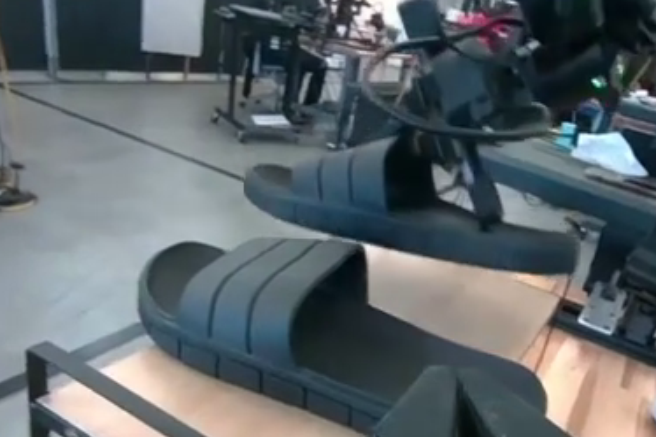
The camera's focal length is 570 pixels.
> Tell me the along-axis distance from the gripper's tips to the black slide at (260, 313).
7.9 in or so.
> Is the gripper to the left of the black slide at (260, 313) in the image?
No
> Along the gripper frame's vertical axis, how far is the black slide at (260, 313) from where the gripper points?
Go 2.6 in down.
